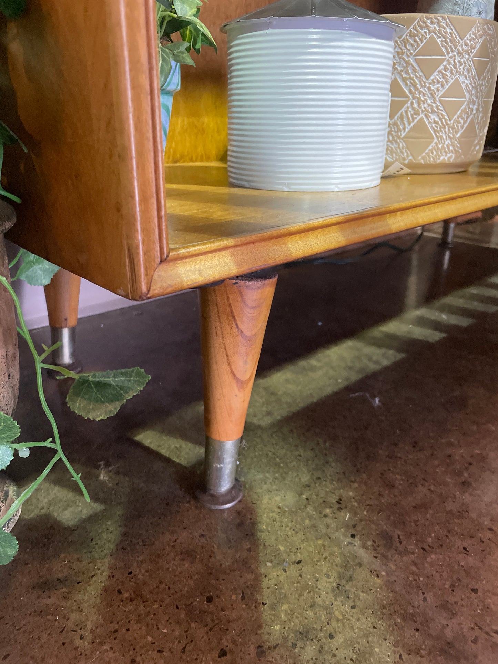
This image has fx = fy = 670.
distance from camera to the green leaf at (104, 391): 42.6cm.
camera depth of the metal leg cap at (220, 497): 49.1cm.
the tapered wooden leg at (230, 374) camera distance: 45.1cm.
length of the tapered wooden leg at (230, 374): 15.7cm.
